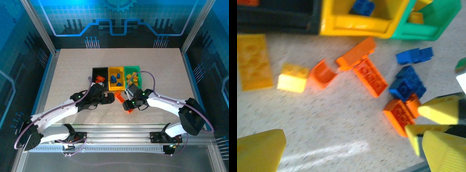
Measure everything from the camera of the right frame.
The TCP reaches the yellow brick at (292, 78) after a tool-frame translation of 8 cm left, 0 cm up and 9 cm forward.
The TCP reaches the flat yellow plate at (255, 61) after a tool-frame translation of 12 cm left, 3 cm up and 9 cm forward.
